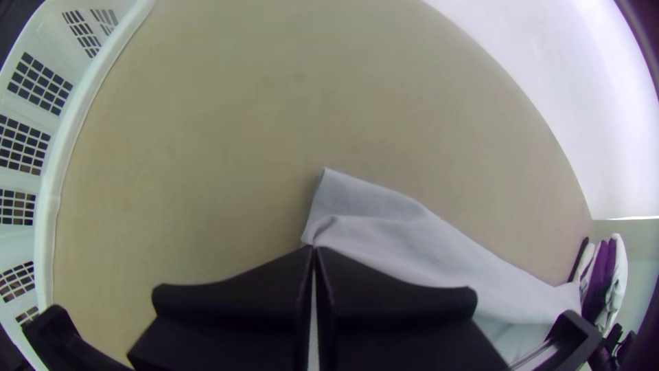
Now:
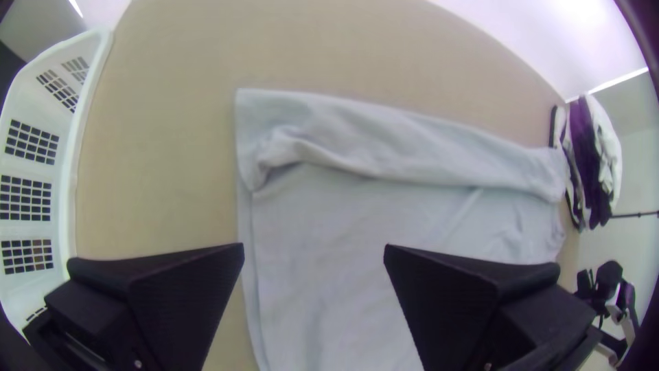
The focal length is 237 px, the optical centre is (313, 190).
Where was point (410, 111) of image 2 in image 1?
[488, 256]
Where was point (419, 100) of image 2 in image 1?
[500, 243]
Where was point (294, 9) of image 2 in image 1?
[419, 71]
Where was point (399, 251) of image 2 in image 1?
on the gripper
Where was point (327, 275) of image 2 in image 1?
out of view
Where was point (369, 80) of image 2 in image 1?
[470, 213]
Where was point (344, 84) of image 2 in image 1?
[446, 214]
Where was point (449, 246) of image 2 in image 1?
out of view
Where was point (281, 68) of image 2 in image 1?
[385, 167]
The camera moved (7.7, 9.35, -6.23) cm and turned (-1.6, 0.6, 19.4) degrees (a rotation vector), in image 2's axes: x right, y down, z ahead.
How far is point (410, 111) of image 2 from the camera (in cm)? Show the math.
Match in image 1: (488, 256)
Lens distortion: too large to triangulate
Depth ≈ 25.5 cm
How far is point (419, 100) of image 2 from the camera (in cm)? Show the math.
Match in image 1: (500, 243)
Lens distortion: too large to triangulate
Depth ≈ 25.9 cm
